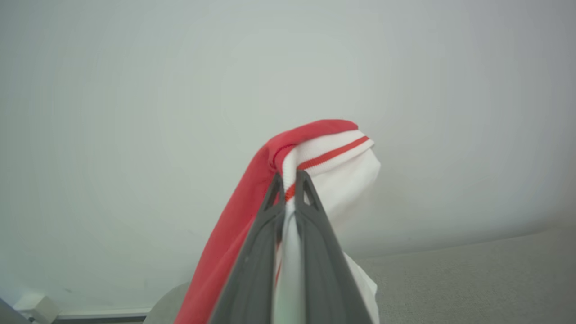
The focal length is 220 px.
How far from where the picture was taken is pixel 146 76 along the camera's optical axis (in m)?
0.39

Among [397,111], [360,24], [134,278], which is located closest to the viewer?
[360,24]

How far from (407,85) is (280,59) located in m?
0.26

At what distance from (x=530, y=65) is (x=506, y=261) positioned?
40.4 cm

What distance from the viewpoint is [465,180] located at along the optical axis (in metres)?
0.52

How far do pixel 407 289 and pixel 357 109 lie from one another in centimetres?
34.8

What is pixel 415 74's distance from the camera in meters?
0.42

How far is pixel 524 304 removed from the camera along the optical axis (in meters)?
0.32

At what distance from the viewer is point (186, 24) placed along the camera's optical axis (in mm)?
361

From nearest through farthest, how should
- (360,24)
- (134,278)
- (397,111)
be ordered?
(360,24)
(397,111)
(134,278)

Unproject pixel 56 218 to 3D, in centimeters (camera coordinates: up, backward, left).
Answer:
(-11.9, -50.4, 57.6)

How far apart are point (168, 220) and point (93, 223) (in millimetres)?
191

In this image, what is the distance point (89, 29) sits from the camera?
35.5 cm

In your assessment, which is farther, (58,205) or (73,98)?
(58,205)

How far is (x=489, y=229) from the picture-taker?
0.59 m

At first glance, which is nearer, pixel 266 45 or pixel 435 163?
pixel 266 45

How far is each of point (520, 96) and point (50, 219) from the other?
1133 millimetres

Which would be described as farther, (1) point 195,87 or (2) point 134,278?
(2) point 134,278

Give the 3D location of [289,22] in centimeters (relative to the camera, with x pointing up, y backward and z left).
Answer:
(25.8, -37.1, 0.1)

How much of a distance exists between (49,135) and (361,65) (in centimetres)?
65.4

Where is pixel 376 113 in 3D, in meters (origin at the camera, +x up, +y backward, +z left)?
(0.119, -0.445, -0.178)

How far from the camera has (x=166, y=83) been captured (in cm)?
39.9

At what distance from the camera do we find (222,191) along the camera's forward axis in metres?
0.50
